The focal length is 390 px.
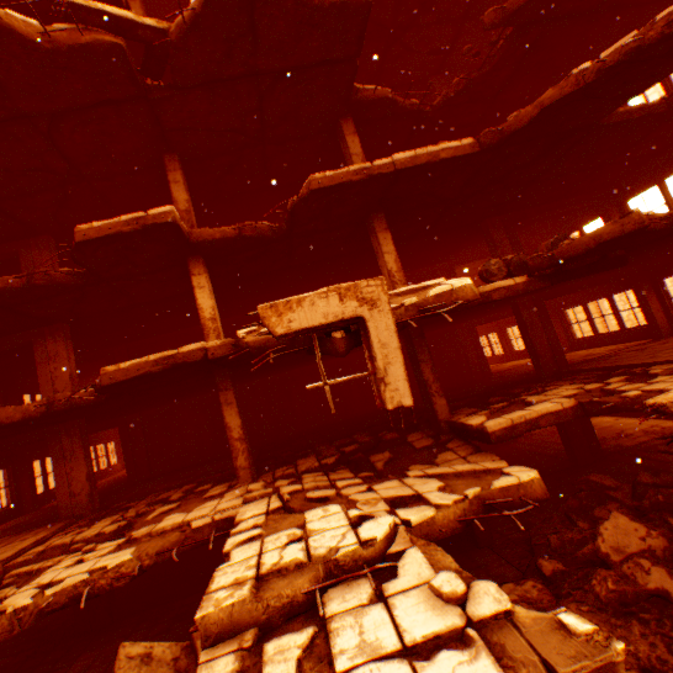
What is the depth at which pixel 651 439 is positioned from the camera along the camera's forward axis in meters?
13.8

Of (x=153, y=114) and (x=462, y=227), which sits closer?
(x=153, y=114)

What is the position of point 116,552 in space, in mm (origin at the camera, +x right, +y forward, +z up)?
(-3580, 6376, -3490)

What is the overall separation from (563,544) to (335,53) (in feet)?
37.4

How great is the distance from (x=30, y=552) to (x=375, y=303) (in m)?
9.19

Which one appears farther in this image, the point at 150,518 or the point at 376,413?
the point at 376,413

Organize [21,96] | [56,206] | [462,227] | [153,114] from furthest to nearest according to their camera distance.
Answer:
[462,227] > [56,206] > [153,114] > [21,96]

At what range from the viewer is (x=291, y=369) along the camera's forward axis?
55.5 ft

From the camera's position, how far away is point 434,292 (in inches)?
263

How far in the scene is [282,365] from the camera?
45.0 ft

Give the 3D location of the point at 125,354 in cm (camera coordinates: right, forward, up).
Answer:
(-920, 1664, -75)

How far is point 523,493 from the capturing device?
646cm

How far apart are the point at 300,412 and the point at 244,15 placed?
13803 millimetres

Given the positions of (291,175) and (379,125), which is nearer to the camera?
(379,125)

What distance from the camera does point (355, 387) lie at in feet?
58.1

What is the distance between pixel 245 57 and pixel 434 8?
743cm

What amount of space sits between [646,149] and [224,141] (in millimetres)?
12423

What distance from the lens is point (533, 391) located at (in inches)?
424

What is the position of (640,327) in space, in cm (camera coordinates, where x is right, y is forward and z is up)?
(1141, 1559, 40)

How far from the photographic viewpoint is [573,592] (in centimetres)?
684

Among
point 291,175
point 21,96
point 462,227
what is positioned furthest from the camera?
point 462,227

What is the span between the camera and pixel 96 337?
1442cm

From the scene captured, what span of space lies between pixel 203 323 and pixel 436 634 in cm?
809
